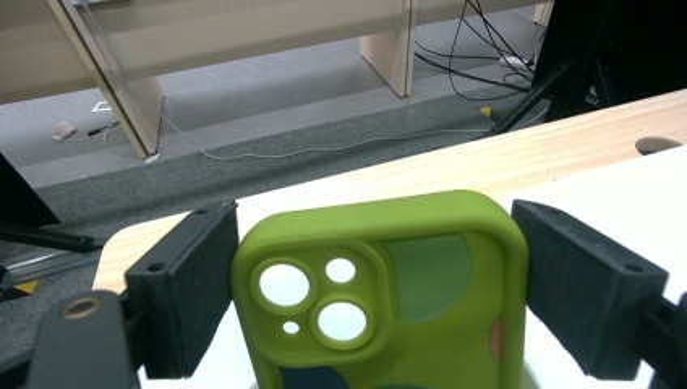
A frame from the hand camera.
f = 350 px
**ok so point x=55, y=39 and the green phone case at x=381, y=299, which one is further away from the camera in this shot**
point x=55, y=39

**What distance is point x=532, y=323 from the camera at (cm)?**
22.5

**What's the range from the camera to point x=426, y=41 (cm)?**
206.0

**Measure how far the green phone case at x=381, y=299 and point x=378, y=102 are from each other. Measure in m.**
1.664

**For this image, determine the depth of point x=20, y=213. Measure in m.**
0.942

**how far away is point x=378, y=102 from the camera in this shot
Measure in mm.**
1678

